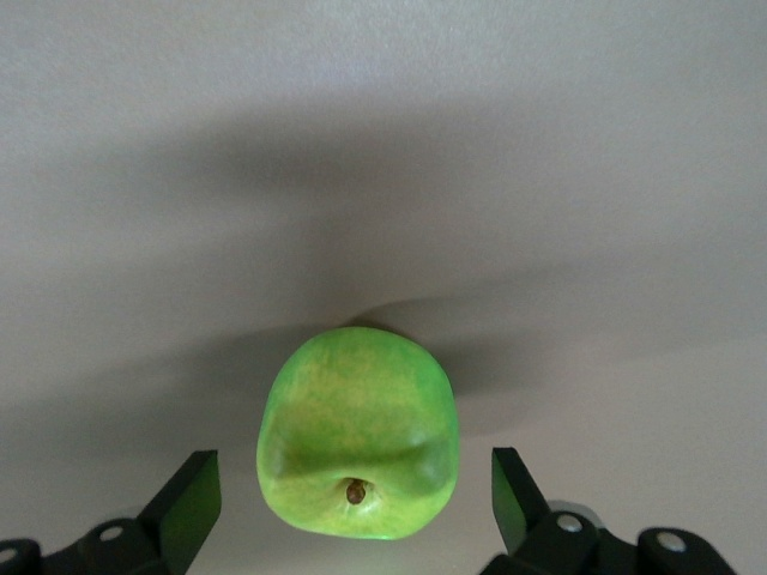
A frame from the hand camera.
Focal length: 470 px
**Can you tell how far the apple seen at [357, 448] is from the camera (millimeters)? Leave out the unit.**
160

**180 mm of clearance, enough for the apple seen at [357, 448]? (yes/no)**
Yes.

